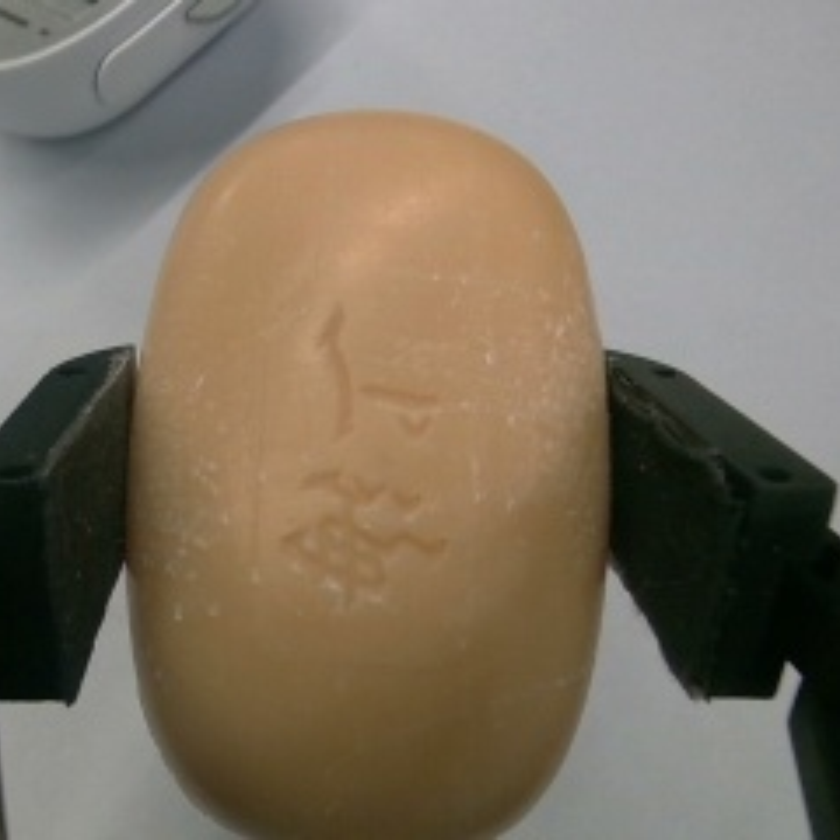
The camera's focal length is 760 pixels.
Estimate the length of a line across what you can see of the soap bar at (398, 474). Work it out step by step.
Real size ≈ 5.8 cm
Edges: (131, 474), (607, 474)
Apparent size = 607 − 131 = 476 px
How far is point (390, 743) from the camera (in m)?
0.079
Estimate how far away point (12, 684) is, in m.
0.078
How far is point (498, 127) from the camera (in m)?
0.238
